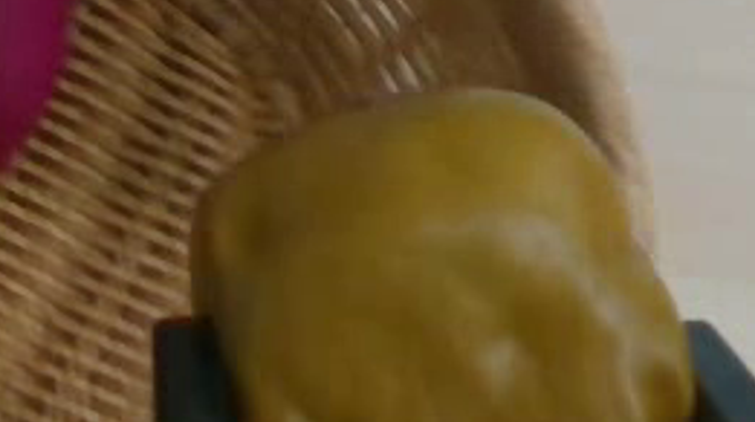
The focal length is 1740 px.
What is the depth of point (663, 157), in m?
0.38
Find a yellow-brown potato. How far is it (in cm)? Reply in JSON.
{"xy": [449, 368], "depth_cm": 16.0}
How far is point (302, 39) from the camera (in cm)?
37.7
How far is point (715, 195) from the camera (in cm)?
37.9
